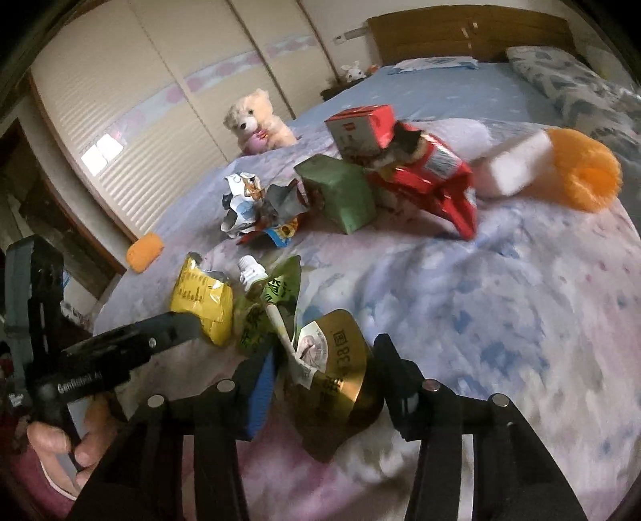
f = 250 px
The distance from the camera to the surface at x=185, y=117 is 106.7 cm.
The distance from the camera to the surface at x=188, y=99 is 103.4 cm.
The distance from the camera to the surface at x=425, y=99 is 64.3 cm.
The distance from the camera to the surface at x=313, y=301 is 16.3 cm.
